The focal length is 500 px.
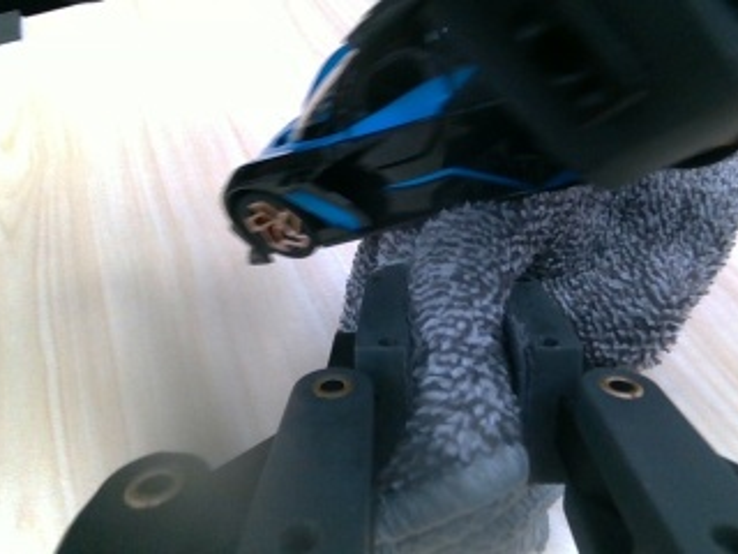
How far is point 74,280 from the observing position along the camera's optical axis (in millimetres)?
240

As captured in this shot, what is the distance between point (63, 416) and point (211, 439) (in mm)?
61

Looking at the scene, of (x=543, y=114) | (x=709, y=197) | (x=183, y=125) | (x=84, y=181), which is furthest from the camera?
(x=183, y=125)

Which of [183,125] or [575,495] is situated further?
[183,125]

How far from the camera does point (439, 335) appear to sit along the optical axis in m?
0.081

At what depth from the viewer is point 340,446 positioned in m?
0.058

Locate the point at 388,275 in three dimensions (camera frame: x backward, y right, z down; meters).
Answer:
(-0.096, 0.004, 0.000)

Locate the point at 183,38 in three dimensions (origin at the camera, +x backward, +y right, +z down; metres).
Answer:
(-0.363, -0.131, -0.169)

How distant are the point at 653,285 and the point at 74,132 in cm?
32.8

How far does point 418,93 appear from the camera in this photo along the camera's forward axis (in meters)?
0.090

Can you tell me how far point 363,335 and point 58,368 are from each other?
18.7 cm

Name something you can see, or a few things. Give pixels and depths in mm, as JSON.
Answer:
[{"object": "car", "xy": [437, 128], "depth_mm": 88}, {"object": "grey terry cloth", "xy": [596, 257], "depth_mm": 96}]

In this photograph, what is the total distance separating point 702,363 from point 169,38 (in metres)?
0.383

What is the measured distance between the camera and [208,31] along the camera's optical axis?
1.201 ft

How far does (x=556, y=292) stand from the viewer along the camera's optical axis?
96 mm

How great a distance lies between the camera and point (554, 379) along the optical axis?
73 mm

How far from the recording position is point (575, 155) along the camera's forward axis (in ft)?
0.208

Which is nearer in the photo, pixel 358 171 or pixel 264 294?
pixel 358 171
